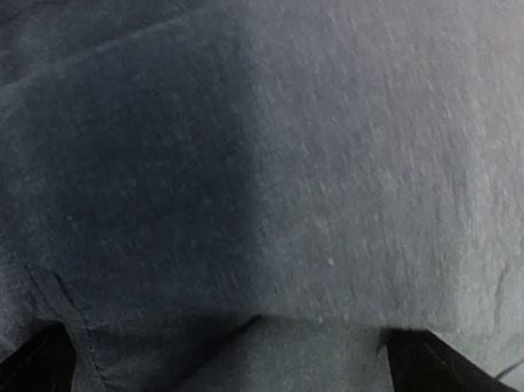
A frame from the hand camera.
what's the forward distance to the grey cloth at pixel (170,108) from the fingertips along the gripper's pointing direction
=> 0.017 m.
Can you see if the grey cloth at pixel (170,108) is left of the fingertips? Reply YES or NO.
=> YES.
